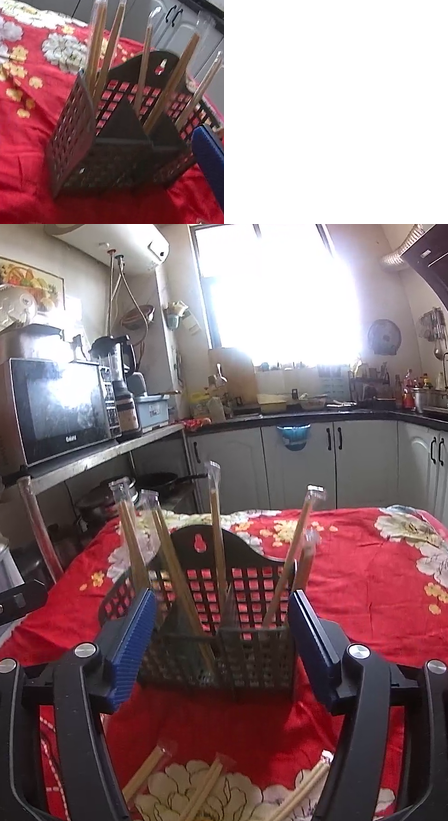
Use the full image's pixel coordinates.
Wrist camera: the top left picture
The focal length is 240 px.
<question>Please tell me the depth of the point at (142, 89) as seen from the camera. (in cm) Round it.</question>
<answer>24</answer>
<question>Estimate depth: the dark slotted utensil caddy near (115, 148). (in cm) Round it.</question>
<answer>20</answer>
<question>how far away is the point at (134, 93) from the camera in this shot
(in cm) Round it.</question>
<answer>26</answer>
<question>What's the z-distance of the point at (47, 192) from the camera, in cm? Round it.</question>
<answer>24</answer>
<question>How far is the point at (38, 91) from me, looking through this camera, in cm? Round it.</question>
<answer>34</answer>
